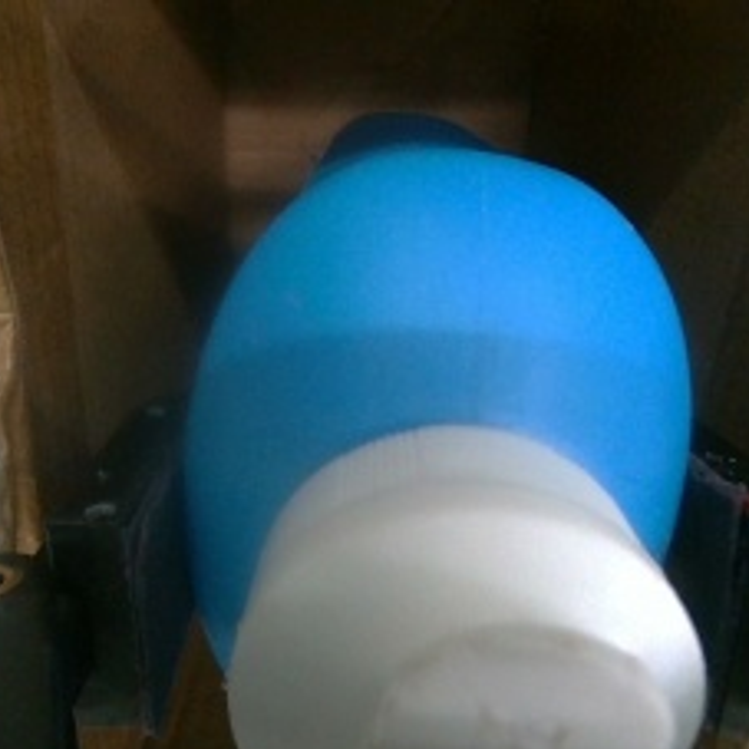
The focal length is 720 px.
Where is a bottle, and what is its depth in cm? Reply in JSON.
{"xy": [437, 420], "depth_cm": 7.1}
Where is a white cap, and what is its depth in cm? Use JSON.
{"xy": [466, 654], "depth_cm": 5.0}
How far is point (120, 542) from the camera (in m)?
0.071
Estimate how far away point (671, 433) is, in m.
0.080
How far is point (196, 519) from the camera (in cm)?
8.5
